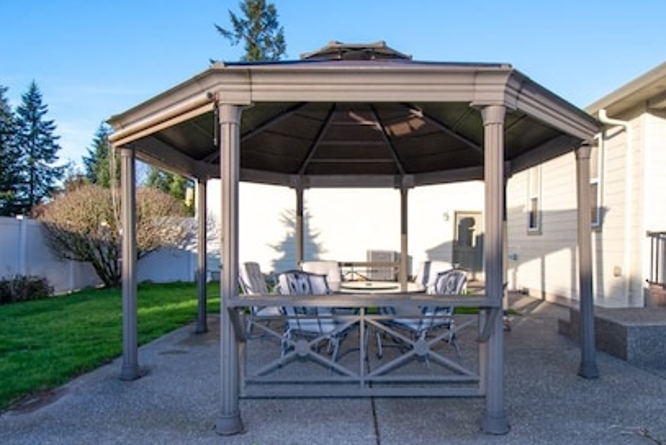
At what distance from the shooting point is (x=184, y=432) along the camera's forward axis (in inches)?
139

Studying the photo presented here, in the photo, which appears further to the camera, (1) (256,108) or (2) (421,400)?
(1) (256,108)

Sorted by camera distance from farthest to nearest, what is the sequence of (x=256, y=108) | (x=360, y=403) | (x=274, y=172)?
(x=274, y=172) → (x=256, y=108) → (x=360, y=403)

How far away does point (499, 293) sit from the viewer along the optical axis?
3370 mm

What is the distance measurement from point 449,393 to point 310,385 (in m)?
1.41

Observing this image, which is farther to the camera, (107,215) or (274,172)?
(107,215)

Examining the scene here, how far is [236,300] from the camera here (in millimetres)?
3493

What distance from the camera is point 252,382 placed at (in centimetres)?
384

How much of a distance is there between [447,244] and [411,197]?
1693mm

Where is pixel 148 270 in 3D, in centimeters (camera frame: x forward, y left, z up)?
(1595, 576, -156)

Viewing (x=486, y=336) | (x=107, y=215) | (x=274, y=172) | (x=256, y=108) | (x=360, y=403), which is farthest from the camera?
(x=107, y=215)

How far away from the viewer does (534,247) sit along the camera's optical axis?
34.8 ft

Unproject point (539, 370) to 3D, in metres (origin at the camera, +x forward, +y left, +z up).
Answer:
(4.93, -2.18, -1.56)

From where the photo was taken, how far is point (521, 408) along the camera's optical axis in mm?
3822

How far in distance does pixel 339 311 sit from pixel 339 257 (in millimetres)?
8168

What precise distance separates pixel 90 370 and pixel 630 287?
7.12m

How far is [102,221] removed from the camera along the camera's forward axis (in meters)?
13.4

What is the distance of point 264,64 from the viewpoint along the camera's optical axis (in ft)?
12.7

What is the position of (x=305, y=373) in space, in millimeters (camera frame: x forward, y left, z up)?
(5030, 277, -1571)

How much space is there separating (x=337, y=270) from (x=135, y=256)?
309 cm

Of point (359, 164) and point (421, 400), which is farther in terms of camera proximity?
point (359, 164)

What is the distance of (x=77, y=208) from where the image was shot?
13.2 meters

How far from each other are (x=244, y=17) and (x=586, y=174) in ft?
80.6
